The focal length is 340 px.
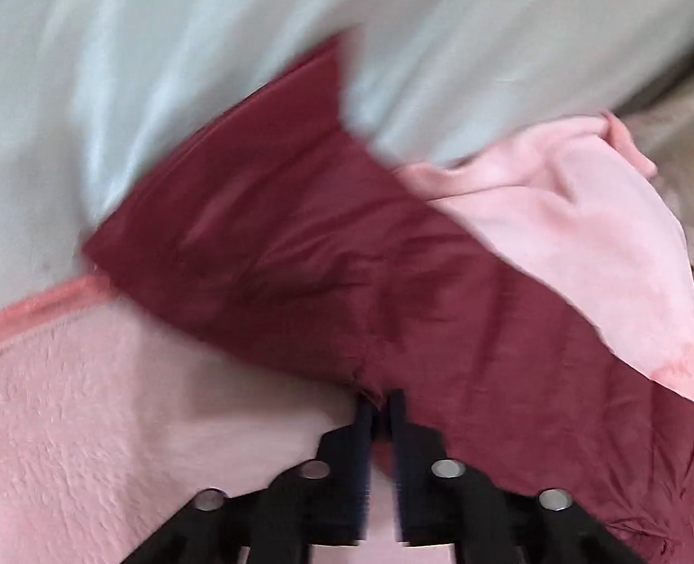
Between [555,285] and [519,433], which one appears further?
[555,285]

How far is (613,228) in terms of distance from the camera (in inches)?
9.04

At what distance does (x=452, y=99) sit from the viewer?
0.19 meters

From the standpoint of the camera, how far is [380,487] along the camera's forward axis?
12.7 centimetres

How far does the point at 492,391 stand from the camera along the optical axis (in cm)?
15.0

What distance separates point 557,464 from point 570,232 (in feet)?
0.59

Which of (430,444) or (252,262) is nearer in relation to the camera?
(430,444)

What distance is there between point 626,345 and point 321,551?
26.1 cm

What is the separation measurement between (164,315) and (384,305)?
0.324ft

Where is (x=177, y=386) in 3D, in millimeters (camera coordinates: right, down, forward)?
(-69, 40, 122)

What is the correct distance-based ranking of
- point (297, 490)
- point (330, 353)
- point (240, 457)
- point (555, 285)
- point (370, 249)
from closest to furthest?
point (297, 490) → point (240, 457) → point (330, 353) → point (370, 249) → point (555, 285)

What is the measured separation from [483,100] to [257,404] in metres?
0.23

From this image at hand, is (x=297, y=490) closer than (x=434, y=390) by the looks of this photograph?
Yes

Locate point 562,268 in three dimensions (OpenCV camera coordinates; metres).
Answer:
(0.159, -0.013, 0.221)

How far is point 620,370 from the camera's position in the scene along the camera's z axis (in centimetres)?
18.2

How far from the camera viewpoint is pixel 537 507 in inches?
2.14

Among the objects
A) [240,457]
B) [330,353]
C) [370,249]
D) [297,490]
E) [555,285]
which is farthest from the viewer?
[555,285]

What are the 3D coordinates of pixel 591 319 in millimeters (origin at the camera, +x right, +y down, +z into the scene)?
(181, 24, 209)

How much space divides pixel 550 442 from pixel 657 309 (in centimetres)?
18.5

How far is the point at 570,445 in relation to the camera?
0.15m

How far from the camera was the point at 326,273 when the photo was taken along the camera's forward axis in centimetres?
15.3

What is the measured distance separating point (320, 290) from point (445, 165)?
15.0cm

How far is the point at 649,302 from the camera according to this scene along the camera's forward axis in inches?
8.33
